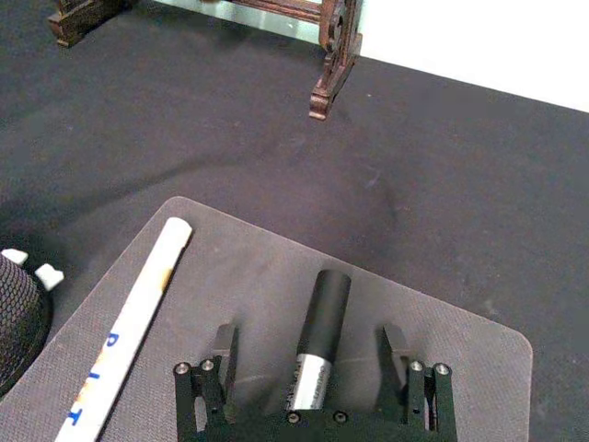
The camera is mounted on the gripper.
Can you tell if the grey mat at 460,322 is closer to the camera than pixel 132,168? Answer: yes
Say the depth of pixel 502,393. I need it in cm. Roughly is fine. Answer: around 17 centimeters
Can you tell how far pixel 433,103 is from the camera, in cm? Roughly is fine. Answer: around 30 centimeters
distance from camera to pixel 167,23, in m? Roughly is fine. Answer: around 0.36 meters
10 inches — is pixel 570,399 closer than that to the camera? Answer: yes
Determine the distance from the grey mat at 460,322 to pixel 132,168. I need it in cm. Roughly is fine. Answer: around 23 centimeters
